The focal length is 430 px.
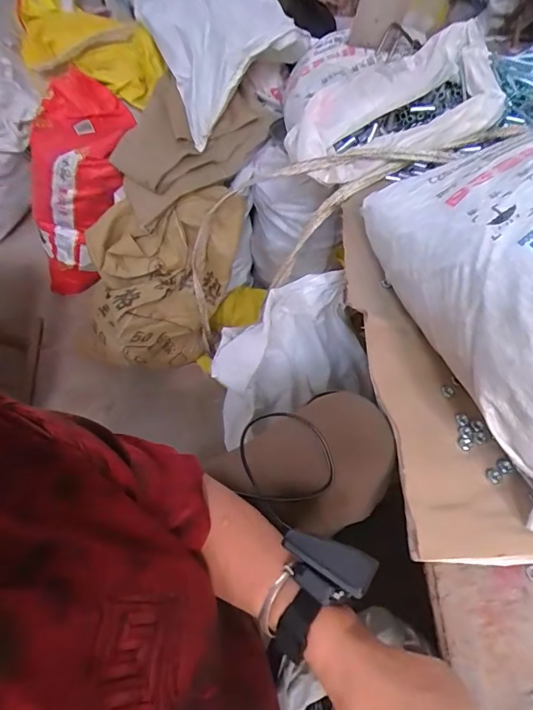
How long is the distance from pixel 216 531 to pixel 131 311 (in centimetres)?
70.8

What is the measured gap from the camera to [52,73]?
3.076 ft

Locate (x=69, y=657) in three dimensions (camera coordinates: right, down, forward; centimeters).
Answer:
(-9.5, 14.7, 20.7)

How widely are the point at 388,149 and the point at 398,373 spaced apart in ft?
1.395

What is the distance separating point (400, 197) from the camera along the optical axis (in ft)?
1.836

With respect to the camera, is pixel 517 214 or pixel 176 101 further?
pixel 176 101

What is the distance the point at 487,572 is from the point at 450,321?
242 mm

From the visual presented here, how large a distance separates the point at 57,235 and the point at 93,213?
0.143 metres

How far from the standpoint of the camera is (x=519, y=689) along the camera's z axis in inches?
13.97

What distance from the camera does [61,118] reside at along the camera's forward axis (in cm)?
95.1

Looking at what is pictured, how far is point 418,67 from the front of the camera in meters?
0.765

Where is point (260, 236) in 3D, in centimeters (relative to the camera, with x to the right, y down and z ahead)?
(-1.5, -29.9, 108.0)

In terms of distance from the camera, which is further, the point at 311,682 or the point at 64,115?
the point at 64,115

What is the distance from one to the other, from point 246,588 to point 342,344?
50.2 centimetres

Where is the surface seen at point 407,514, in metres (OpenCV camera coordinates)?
(0.143, 0.162, 0.432)

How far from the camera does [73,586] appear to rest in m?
0.228

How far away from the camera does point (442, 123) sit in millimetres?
723

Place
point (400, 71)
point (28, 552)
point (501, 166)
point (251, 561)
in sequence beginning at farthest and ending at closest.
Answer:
point (400, 71)
point (501, 166)
point (251, 561)
point (28, 552)

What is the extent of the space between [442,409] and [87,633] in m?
0.405

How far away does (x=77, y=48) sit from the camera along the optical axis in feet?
3.426

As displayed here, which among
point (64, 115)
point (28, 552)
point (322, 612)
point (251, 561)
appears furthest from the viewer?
point (64, 115)

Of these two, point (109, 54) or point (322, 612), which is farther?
point (109, 54)

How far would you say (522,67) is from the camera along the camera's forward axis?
2.810 ft
